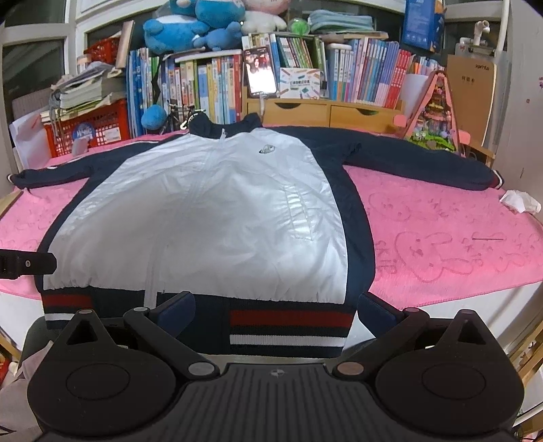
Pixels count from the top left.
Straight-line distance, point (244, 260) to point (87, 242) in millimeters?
185
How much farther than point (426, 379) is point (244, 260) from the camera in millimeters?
180
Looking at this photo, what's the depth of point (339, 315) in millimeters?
211
